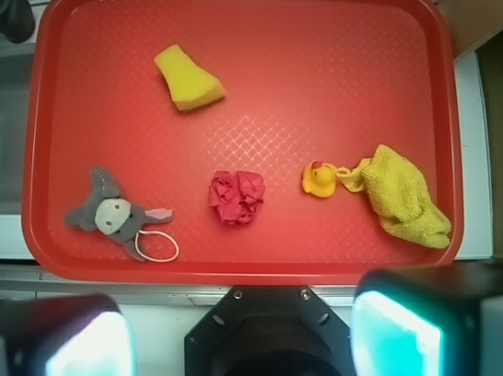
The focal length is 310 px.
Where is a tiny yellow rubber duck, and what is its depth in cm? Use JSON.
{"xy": [319, 178], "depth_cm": 28.5}
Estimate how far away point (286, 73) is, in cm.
30.3
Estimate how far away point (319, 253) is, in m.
0.293
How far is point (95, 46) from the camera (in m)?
0.300
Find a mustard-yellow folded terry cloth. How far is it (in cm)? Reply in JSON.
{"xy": [403, 196], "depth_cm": 27.7}
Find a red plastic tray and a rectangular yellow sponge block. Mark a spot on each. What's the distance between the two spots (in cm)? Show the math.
Red plastic tray: pixel (241, 18), depth: about 30.6 cm
Rectangular yellow sponge block: pixel (188, 77), depth: about 28.6 cm
Offset across the image: about 8.7 cm
Depth offset = 30.6 - 28.6 = 2.0 cm
Straight-line distance = sqrt(offset across the image^2 + depth offset^2) = sqrt(8.7^2 + 2.0^2) = 8.9 cm
